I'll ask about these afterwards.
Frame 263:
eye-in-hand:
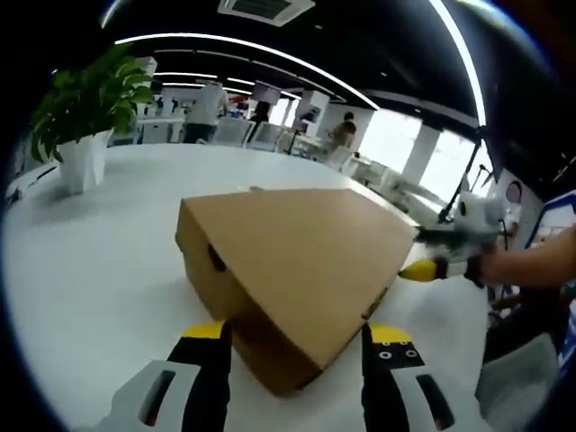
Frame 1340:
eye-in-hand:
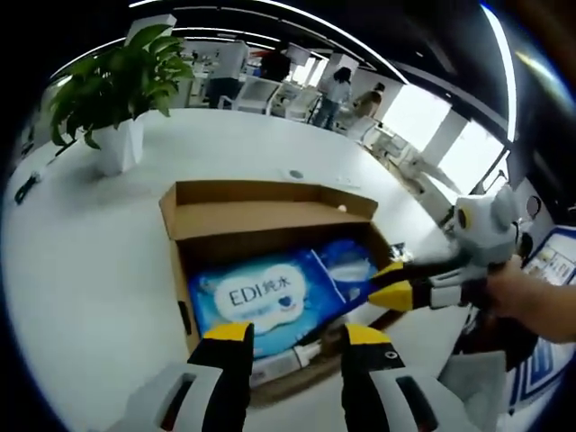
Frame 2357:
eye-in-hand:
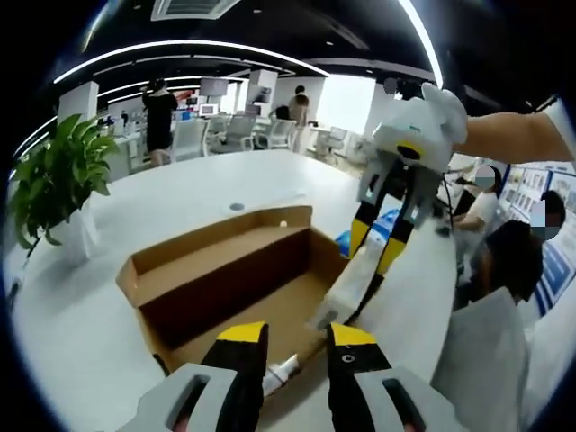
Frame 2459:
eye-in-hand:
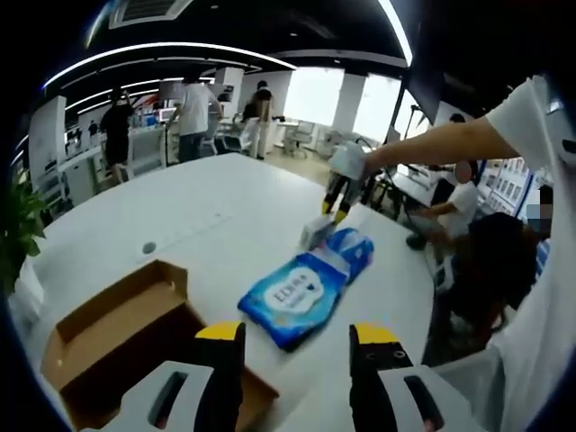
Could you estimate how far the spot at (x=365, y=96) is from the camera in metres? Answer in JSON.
{"result_m": 3.45}
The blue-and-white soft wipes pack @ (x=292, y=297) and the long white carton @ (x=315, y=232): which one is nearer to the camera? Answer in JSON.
{"result": "blue-and-white soft wipes pack"}
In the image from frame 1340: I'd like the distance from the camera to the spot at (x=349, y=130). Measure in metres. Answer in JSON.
{"result_m": 2.76}
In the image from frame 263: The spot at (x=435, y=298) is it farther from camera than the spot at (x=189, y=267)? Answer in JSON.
{"result": true}
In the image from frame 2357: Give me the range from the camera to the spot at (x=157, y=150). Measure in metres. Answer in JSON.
{"result_m": 1.62}
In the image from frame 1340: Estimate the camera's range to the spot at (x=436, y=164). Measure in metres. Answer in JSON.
{"result_m": 3.47}
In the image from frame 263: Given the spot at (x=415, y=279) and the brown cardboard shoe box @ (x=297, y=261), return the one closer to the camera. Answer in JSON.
{"result": "brown cardboard shoe box @ (x=297, y=261)"}
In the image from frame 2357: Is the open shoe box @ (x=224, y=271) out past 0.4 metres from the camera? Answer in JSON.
{"result": false}
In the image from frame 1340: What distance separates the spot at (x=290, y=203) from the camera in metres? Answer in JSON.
{"result_m": 0.37}
